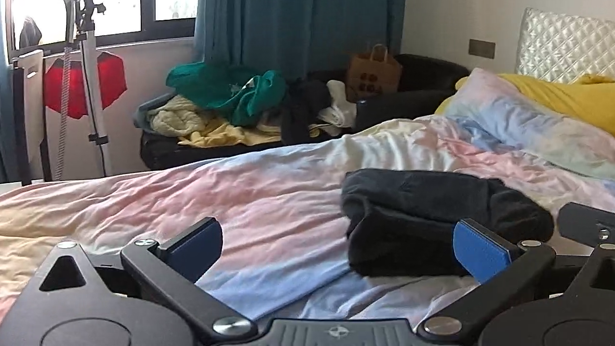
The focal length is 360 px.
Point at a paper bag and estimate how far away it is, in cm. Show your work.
Location: (374, 72)
Opposite edges: (346, 77), (400, 65)
Apparent size = √((400 - 346)² + (77 - 65)²) = 55 px
Real size ≈ 30.6 cm
Distance = focal length × real size / apparent size = 360 × 30.6 / 55 = 200.3 cm
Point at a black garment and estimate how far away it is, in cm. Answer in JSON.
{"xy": [403, 216], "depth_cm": 54.4}
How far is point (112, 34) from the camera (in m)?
1.616
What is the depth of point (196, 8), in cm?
168.7
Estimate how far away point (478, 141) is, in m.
1.024
